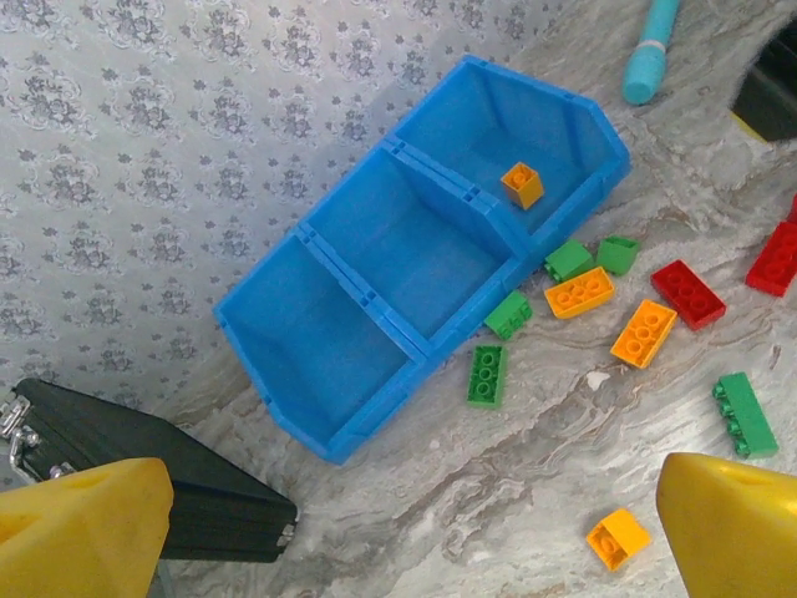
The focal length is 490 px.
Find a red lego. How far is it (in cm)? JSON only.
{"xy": [676, 283], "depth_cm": 46.6}
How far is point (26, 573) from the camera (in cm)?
6.0
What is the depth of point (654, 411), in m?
0.444
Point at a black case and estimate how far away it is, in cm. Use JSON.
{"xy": [228, 516], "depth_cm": 45.2}
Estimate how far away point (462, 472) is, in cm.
49.6
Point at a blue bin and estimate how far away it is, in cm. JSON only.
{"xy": [391, 273], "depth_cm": 64.9}
